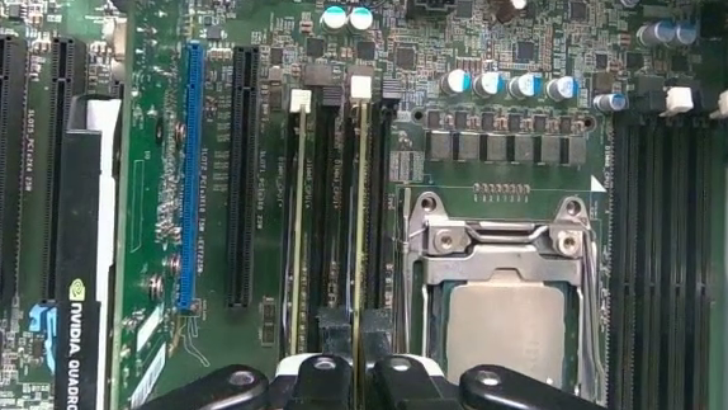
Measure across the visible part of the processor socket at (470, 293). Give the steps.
True size ≈ 7.4 cm
Opposite edges: (402, 292), (596, 297)
Apparent size = √((596 − 402)² + (297 − 292)²) = 194 px
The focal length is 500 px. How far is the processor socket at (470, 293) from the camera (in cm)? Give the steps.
Depth = focal length × true size ÷ apparent size = 500 × 7.4 ÷ 194 = 19.1 cm
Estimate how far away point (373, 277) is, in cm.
17.9
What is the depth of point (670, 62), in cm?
19.4
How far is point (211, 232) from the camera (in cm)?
17.9
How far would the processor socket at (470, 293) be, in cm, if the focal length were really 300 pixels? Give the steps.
Depth = focal length × true size ÷ apparent size = 300 × 7.4 ÷ 194 = 11.4 cm
